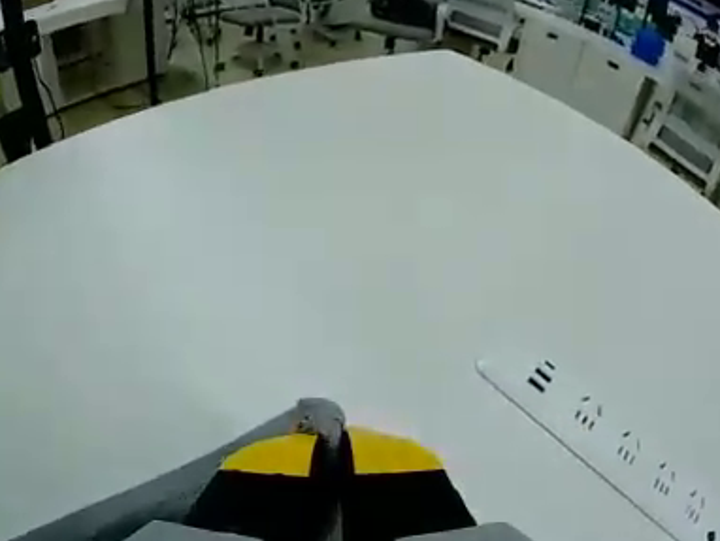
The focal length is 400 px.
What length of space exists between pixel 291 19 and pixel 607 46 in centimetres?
221.9

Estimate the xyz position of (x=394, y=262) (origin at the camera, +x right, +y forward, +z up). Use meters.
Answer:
(0.026, 0.294, 0.006)

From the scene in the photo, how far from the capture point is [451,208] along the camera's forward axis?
0.352 m

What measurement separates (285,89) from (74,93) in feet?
8.891

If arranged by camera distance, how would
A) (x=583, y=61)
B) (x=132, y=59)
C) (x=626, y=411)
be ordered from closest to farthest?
(x=626, y=411) < (x=583, y=61) < (x=132, y=59)

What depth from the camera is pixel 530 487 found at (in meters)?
0.188

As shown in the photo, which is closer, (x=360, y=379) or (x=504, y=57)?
(x=360, y=379)

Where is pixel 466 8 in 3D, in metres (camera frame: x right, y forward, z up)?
(0.738, 2.134, 1.684)

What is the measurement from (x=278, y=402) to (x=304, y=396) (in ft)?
0.049

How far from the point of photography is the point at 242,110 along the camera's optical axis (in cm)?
43.9

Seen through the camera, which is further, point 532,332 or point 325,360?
point 532,332

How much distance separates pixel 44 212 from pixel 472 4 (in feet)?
8.800

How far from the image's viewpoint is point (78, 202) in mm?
290

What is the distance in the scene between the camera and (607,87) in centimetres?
183.8

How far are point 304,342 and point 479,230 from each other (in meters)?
0.186

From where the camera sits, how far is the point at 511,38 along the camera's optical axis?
2.178 metres

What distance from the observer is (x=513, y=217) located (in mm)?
359

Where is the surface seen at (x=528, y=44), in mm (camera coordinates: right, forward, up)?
(1101, 2070, 1399)

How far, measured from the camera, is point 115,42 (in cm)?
206.7

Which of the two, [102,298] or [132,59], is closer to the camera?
[102,298]

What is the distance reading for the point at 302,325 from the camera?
244 millimetres

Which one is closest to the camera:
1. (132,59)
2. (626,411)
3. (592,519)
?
(592,519)

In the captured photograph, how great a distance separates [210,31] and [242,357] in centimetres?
347.7
